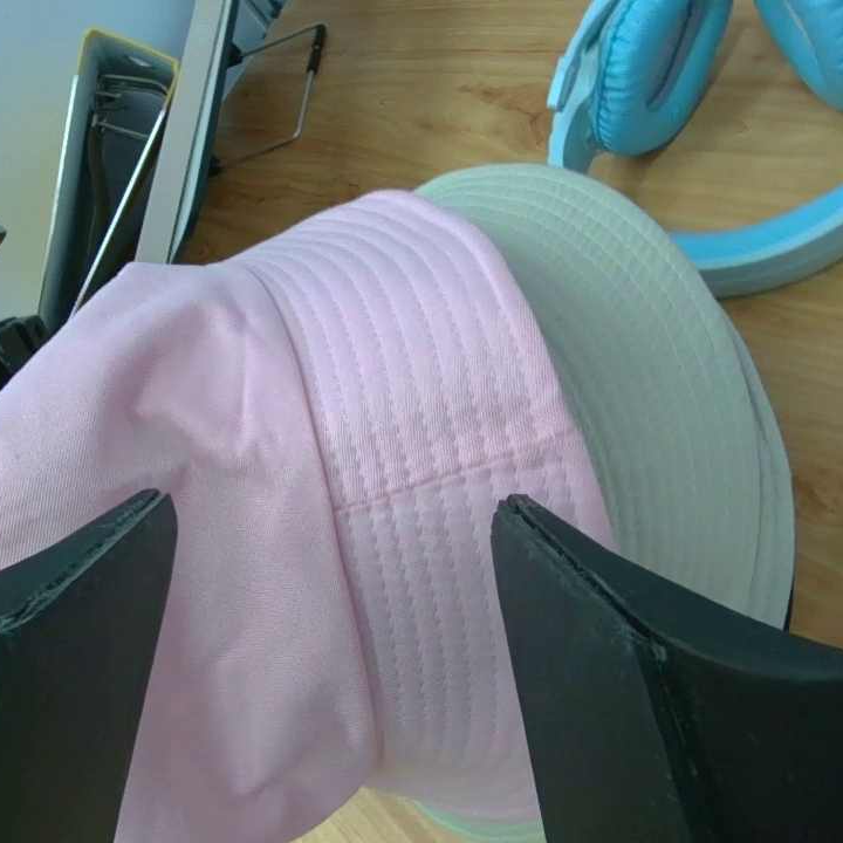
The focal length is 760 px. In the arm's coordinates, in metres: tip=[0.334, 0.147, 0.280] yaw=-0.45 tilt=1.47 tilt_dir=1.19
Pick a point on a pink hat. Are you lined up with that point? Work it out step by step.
Pink hat: pixel (306, 384)
Going straight down, the gripper lands at: (410, 561)
Gap right in the picture ≈ -0.013 m
Gap up in the picture ≈ 0.041 m
Picture right, in the arm's axes = (cos(yaw), sin(yaw)) = (cos(-0.45), sin(-0.45)) = (0.900, -0.435)
Picture up, in the arm's axes = (-sin(yaw), cos(yaw)) = (0.435, 0.900)
Move = gap right × picture right + gap up × picture up = -0.013 × (0.900, -0.435) + 0.041 × (0.435, 0.900) = (0.006, 0.043) m
New position = tip + move = (0.334, 0.147) + (0.006, 0.043) = (0.340, 0.190) m
Distance to move = √(0.006² + 0.043²) = 0.043 m
Lined up (within 0.02 m)? 0.043 ≥ 0.02, so no
